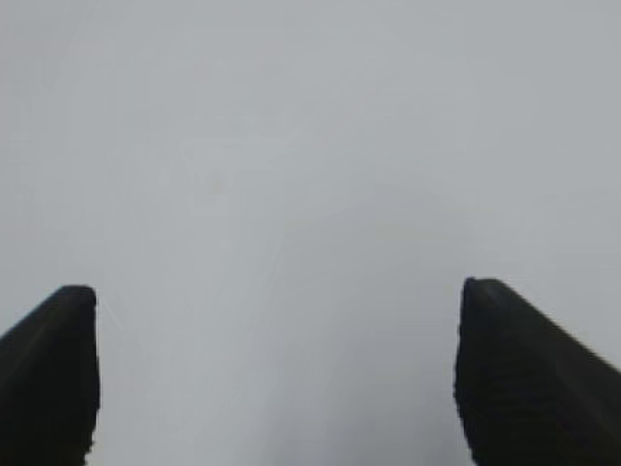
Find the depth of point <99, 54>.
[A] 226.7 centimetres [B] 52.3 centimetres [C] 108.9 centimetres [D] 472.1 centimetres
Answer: B
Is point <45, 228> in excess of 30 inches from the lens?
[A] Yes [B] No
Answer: B
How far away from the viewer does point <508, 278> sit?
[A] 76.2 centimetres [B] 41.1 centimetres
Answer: B
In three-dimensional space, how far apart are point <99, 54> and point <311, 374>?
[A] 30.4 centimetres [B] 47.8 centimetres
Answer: A
